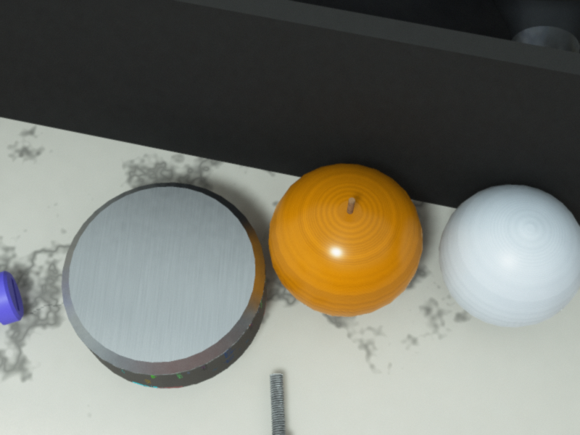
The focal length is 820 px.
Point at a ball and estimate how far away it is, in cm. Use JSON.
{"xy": [511, 256], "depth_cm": 31.8}
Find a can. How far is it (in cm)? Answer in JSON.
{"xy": [166, 285], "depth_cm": 33.7}
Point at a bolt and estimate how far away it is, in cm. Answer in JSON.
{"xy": [277, 404], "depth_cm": 34.5}
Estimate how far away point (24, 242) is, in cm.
38.2
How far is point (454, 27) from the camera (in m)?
0.43
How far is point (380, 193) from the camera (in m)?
0.33
